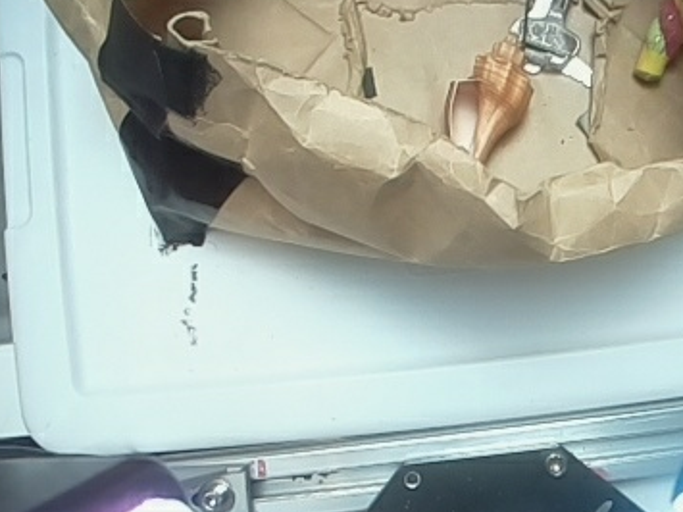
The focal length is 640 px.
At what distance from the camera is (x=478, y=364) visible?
28.0 cm

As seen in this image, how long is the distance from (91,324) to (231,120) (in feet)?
0.533

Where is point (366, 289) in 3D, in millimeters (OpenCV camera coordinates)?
(11, 15, 290)

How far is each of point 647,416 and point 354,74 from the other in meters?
0.204

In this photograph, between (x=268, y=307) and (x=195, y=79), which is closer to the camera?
(x=195, y=79)

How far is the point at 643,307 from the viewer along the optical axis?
0.273 m

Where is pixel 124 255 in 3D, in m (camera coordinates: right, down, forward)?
(-0.102, -0.001, 0.307)

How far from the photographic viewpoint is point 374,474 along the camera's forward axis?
0.940 feet

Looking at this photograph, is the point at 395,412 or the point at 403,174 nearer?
the point at 403,174

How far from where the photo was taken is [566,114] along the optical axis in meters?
0.273

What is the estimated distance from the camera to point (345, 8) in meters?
0.291

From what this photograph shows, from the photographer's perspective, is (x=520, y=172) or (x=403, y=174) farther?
(x=520, y=172)

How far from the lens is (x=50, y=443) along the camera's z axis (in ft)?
0.983

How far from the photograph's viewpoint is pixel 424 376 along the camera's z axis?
283mm

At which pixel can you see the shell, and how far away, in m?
[489,106], 0.267 m

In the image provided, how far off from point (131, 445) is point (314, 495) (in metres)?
0.087

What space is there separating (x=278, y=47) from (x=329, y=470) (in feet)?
0.637

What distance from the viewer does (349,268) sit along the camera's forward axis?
292mm
